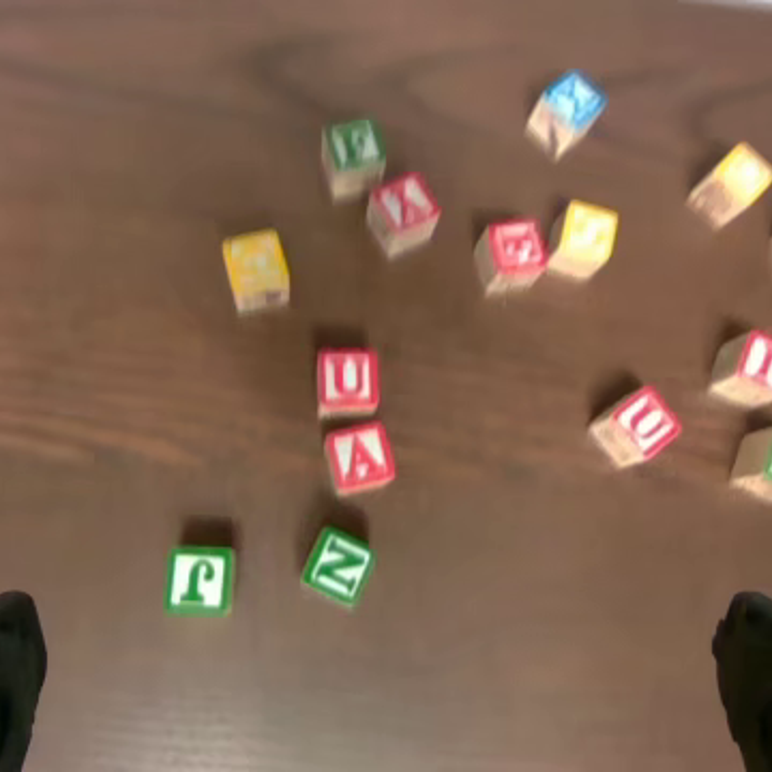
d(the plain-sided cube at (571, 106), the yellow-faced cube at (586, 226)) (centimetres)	7.9
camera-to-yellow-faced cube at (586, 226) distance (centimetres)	39.7
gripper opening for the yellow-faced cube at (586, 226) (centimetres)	3.6
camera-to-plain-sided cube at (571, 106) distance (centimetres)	41.6
